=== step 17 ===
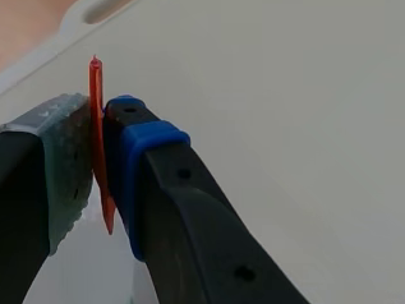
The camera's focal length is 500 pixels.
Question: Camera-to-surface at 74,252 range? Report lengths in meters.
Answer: 0.286

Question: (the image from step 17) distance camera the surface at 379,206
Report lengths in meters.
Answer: 0.272

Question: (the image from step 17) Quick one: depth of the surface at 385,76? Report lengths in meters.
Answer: 0.302

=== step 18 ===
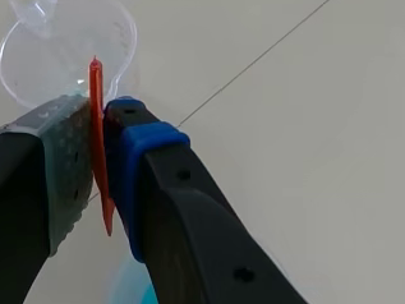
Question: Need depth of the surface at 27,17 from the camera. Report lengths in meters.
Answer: 0.335

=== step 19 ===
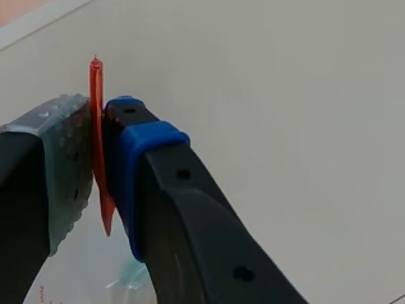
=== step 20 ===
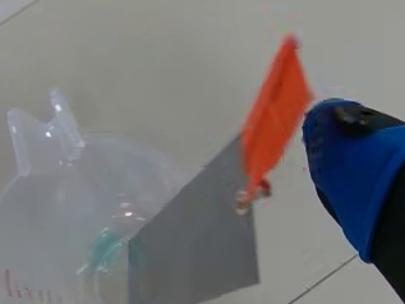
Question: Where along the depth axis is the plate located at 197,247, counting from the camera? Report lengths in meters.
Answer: 0.174

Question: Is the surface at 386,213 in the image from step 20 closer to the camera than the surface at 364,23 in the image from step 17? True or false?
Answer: True.

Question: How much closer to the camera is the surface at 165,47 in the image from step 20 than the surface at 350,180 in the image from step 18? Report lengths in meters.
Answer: 0.049

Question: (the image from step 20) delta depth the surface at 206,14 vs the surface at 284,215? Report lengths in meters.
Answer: 0.043

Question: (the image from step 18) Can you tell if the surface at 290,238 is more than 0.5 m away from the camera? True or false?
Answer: False.

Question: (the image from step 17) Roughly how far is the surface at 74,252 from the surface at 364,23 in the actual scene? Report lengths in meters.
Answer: 0.225

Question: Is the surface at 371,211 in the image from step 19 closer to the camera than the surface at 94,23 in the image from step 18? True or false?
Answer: True.

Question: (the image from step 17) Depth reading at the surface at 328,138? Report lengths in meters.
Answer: 0.292

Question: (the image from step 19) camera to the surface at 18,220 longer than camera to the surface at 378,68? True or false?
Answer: False.

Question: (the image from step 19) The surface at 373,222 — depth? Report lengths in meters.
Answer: 0.277

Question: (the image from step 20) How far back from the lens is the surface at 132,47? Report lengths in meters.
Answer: 0.319

